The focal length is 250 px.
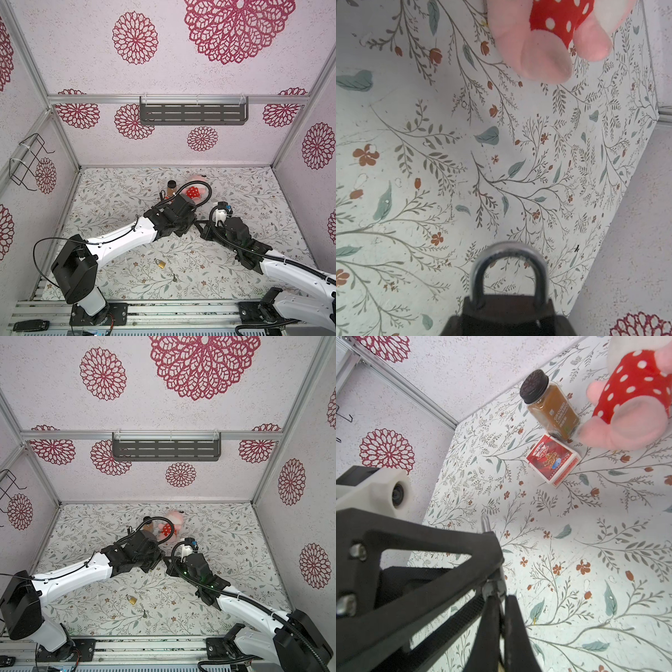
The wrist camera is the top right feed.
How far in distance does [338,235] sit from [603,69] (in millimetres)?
405

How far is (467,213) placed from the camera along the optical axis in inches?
10.84

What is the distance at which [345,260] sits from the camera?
0.651 ft

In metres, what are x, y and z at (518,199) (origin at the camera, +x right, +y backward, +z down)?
(0.019, -0.331, 0.041)

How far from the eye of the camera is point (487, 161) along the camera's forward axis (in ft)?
0.912

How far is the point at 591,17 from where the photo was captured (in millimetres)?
246

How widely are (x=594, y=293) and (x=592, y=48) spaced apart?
0.548 metres

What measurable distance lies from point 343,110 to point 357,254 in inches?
4.22

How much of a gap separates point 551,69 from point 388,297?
24.1 centimetres

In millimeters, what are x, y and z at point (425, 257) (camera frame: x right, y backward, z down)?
(-80, -251, 86)

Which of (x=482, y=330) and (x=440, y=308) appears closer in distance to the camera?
(x=482, y=330)

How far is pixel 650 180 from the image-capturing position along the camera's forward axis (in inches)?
25.28

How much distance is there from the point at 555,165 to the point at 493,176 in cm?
12.2

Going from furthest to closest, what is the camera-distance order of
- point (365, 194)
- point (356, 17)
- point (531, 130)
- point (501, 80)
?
point (531, 130) → point (501, 80) → point (365, 194) → point (356, 17)

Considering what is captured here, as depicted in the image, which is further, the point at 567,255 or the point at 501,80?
the point at 567,255

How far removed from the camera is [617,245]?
0.616 m

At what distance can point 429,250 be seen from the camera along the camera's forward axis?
0.827 ft

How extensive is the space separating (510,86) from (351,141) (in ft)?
0.538

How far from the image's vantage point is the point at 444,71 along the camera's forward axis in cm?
22.4

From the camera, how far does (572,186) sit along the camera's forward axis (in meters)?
0.422

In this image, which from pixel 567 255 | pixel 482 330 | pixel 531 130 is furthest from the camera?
pixel 567 255

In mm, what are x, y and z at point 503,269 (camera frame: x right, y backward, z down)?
(-1, -342, 134)

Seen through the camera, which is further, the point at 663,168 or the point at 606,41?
the point at 663,168
